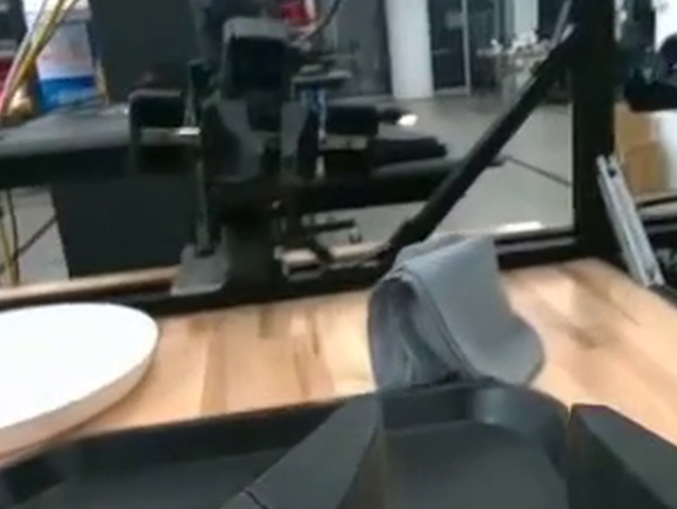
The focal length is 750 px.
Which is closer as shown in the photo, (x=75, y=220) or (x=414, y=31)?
(x=75, y=220)

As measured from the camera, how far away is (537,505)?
0.388 meters

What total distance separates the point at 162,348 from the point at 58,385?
0.319 ft

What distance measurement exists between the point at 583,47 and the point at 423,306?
14.60 inches

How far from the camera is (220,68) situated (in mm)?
600

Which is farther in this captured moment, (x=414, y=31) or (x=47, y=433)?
(x=414, y=31)

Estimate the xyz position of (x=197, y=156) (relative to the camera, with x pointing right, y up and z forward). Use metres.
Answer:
(-0.107, 0.075, 0.600)

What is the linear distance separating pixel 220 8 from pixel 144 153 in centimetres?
13.9

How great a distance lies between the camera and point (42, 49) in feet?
4.315

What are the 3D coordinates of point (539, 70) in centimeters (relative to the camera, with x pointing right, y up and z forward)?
(20.4, 18.5, 75.0)

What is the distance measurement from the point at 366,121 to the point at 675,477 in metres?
0.560

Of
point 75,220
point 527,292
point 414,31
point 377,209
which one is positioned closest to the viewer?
point 527,292

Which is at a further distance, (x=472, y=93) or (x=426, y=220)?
(x=472, y=93)

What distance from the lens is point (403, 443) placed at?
46.7 cm

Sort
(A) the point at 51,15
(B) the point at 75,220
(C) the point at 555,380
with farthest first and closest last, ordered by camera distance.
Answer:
(B) the point at 75,220 → (A) the point at 51,15 → (C) the point at 555,380

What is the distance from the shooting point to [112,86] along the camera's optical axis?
137.0 centimetres

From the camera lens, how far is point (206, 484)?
0.447 metres

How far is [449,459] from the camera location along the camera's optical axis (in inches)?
17.39

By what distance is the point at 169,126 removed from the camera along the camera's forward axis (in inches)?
23.14

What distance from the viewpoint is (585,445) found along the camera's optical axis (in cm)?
9.2

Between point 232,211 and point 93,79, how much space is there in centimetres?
73.0

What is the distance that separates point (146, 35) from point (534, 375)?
1048 mm

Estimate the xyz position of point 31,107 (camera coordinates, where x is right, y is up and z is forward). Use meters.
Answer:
(-0.524, 0.250, 1.356)
